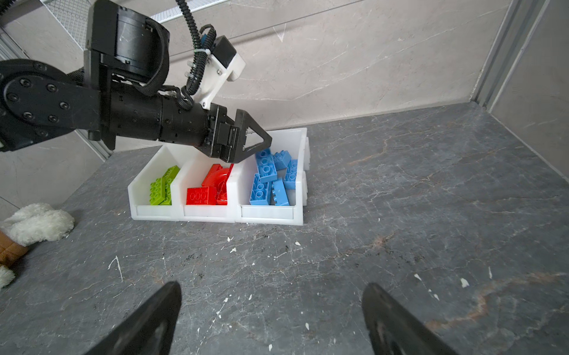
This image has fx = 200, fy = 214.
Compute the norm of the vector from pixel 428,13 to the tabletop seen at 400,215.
About 39.4 centimetres.

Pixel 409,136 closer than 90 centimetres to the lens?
Yes.

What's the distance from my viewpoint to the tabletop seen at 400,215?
About 31.4 centimetres.

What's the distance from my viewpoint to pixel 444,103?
About 49.7 centimetres.

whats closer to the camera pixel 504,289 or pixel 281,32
Pixel 504,289.

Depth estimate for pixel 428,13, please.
About 40.0 centimetres.

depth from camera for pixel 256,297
About 28.4 centimetres.

